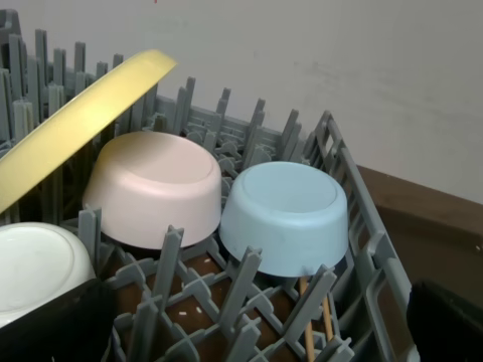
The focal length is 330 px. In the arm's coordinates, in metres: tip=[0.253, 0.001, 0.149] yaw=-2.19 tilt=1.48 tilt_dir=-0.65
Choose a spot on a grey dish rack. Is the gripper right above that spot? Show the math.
Grey dish rack: at (2, 88)
Going straight down, the gripper lands: below the picture
Offset right in the picture ~ -0.238 m
Offset up in the picture ~ 0.260 m
Picture right, in the arm's axes = (cos(yaw), sin(yaw)) = (cos(-2.19), sin(-2.19)) = (-0.580, -0.814)
Picture up, in the arm's axes = (-sin(yaw), cos(yaw)) = (0.814, -0.580)
Move = offset right * picture right + offset up * picture up = -0.238 * (-0.580, -0.814) + 0.260 * (0.814, -0.580) = (0.350, 0.043) m
New position = tip + move = (0.253, 0.001) + (0.350, 0.043) = (0.603, 0.044) m
Distance to move = sqrt(0.350**2 + 0.043**2) = 0.353 m
Lined up (within 0.02 m)? 0.353 >= 0.02, so no
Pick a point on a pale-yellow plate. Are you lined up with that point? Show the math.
Pale-yellow plate: at (66, 131)
Going straight down, the gripper lands: below the picture
Offset right in the picture ~ -0.103 m
Offset up in the picture ~ 0.106 m
Picture right, in the arm's axes = (cos(yaw), sin(yaw)) = (cos(-2.19), sin(-2.19)) = (-0.580, -0.814)
Picture up, in the arm's axes = (-sin(yaw), cos(yaw)) = (0.814, -0.580)
Move = offset right * picture right + offset up * picture up = -0.103 * (-0.580, -0.814) + 0.106 * (0.814, -0.580) = (0.146, 0.022) m
New position = tip + move = (0.253, 0.001) + (0.146, 0.022) = (0.399, 0.023) m
Distance to move = sqrt(0.146**2 + 0.022**2) = 0.148 m
Lined up (within 0.02 m)? 0.148 >= 0.02, so no
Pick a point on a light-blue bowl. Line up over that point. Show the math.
Light-blue bowl: at (286, 207)
Going straight down, the gripper lands: below the picture
Offset right in the picture ~ 0.044 m
Offset up in the picture ~ 0.140 m
Picture right, in the arm's axes = (cos(yaw), sin(yaw)) = (cos(-2.19), sin(-2.19)) = (-0.580, -0.814)
Picture up, in the arm's axes = (-sin(yaw), cos(yaw)) = (0.814, -0.580)
Move = offset right * picture right + offset up * picture up = 0.044 * (-0.580, -0.814) + 0.140 * (0.814, -0.580) = (0.088, -0.117) m
New position = tip + move = (0.253, 0.001) + (0.088, -0.117) = (0.341, -0.116) m
Distance to move = sqrt(0.088**2 + (-0.117)**2) = 0.146 m
Already lined up (within 0.02 m)? 0.146 >= 0.02, so no
